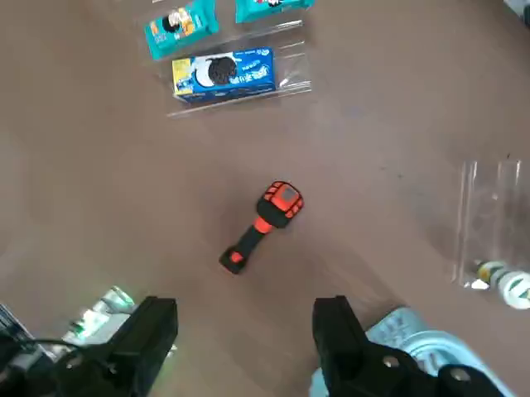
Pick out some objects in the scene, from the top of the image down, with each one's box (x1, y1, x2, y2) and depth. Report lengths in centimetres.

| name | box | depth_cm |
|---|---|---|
| teal snack packet | [144, 0, 219, 60] | 50.6 |
| clear plastic tray | [106, 0, 312, 117] | 60.2 |
| blue Oreo cookie box | [172, 47, 276, 103] | 54.4 |
| clear plastic tray | [451, 160, 530, 289] | 58.5 |
| red black toy drill | [219, 181, 304, 275] | 56.8 |
| light blue plastic object | [310, 308, 515, 397] | 60.3 |

